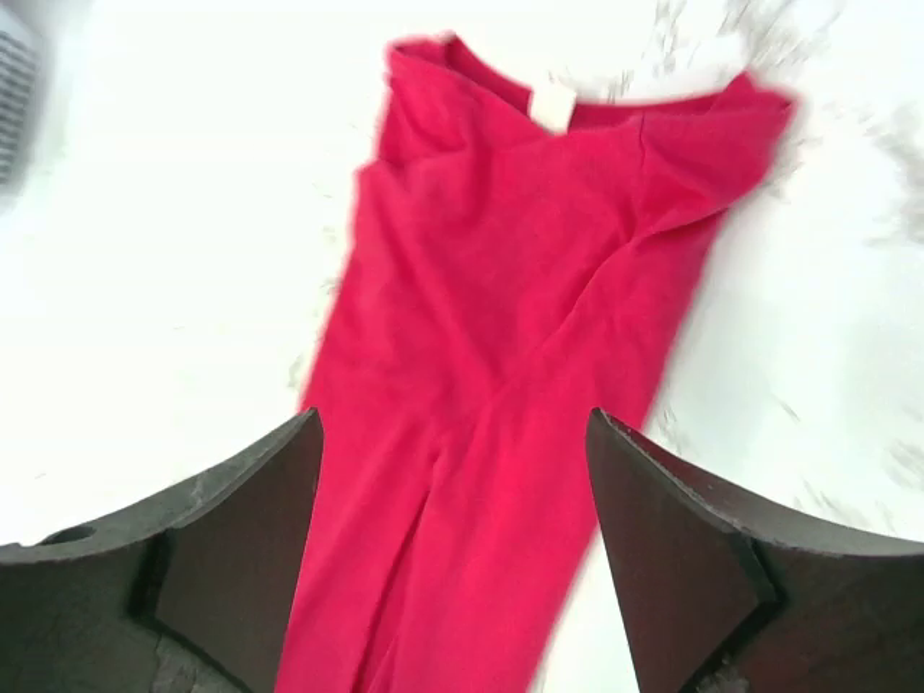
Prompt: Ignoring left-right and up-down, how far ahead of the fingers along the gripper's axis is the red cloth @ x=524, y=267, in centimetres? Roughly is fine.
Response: About 15 centimetres.

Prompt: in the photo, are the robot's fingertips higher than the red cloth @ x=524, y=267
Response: No.

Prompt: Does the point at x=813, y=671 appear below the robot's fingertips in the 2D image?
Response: Yes.

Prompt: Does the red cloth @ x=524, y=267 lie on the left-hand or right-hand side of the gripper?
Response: Right.

